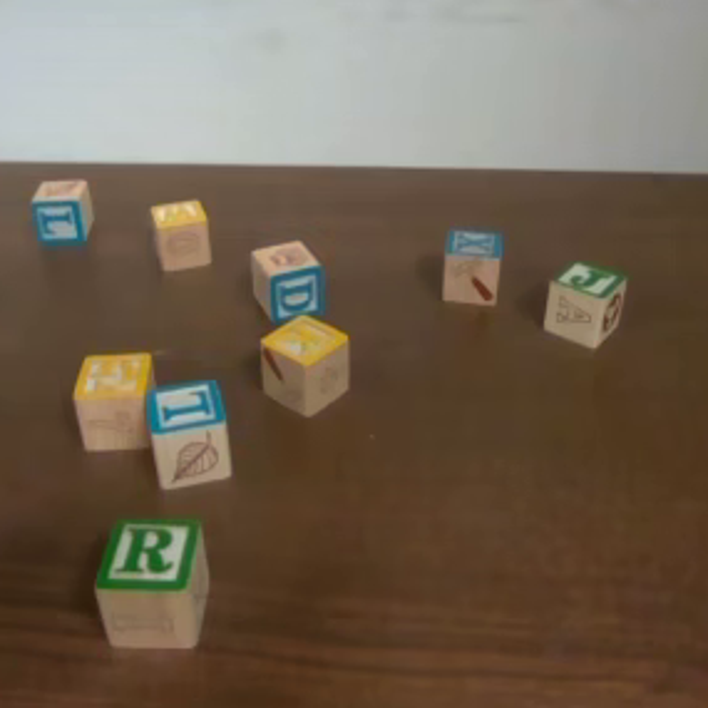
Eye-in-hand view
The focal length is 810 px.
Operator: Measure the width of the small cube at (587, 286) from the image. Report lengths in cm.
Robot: My estimate is 3.6 centimetres.
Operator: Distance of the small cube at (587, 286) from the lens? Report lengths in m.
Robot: The depth is 0.413 metres.
